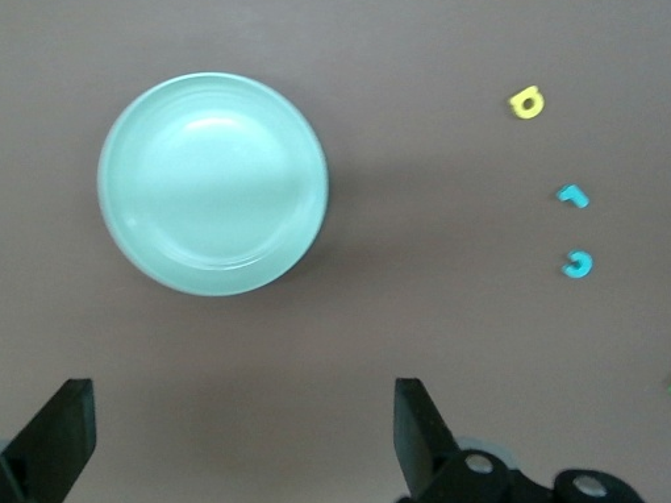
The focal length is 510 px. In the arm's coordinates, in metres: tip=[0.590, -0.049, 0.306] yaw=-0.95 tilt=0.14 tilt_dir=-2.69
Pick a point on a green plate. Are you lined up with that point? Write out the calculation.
Green plate: at (213, 181)
Going straight down, the gripper lands at: (273, 190)
Offset right in the image ≈ -0.053 m
Offset up in the image ≈ 0.010 m
Image right, in the arm's axes = (cos(yaw), sin(yaw)) = (cos(-0.95), sin(-0.95)) = (0.582, -0.813)
Image up, in the arm's axes = (-sin(yaw), cos(yaw)) = (0.813, 0.582)
Move = offset right × image right + offset up × image up = -0.053 × (0.582, -0.813) + 0.010 × (0.813, 0.582) = (-0.023, 0.049) m
New position = tip + move = (0.590, -0.049) + (-0.023, 0.049) = (0.567, 0.000) m
Distance to move = √((-0.023)² + 0.049²) = 0.054 m
Lined up (within 0.02 m)? 0.054 ≥ 0.02, so no
